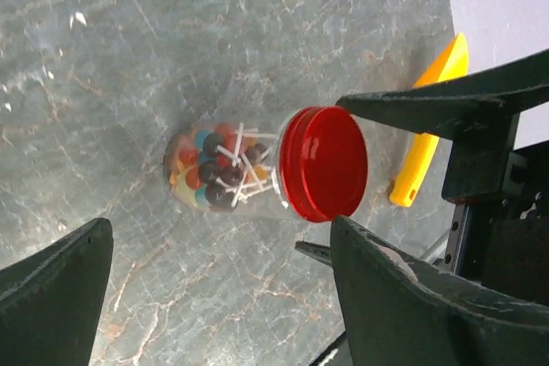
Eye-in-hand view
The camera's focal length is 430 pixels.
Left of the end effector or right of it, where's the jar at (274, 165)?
Right
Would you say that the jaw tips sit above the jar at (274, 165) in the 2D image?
No
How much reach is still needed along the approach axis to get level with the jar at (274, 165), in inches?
2.6 inches
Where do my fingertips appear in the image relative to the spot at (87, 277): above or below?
Above
